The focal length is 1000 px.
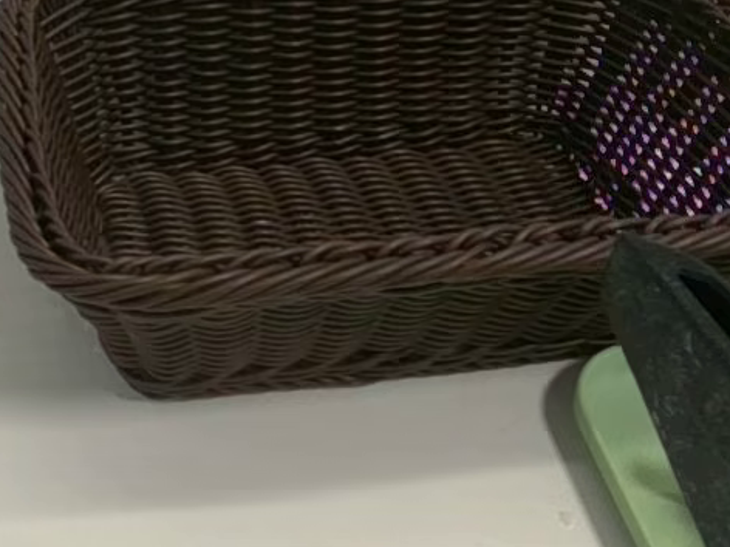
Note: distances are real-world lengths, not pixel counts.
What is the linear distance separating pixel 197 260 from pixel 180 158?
0.589ft

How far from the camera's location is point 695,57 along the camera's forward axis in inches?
17.88

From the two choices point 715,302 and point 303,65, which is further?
point 303,65

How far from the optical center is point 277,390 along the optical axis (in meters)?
0.40

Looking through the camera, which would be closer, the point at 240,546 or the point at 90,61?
the point at 240,546

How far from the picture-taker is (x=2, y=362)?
388 mm

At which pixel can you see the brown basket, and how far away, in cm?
[401,127], 50.2 cm

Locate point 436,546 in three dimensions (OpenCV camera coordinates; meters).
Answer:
(0.023, 0.095, 0.359)

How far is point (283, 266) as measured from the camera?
30.8cm

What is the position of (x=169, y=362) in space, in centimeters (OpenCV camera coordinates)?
(-7.1, 3.2, 35.4)

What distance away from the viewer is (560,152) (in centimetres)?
51.5

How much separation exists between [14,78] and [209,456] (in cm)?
15.9

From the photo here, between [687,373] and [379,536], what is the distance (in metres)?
0.26

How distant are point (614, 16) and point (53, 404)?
0.31m

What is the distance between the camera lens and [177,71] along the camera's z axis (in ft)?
1.47

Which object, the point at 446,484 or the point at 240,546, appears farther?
the point at 446,484

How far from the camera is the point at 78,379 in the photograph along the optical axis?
387 millimetres

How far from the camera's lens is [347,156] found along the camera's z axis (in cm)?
49.8
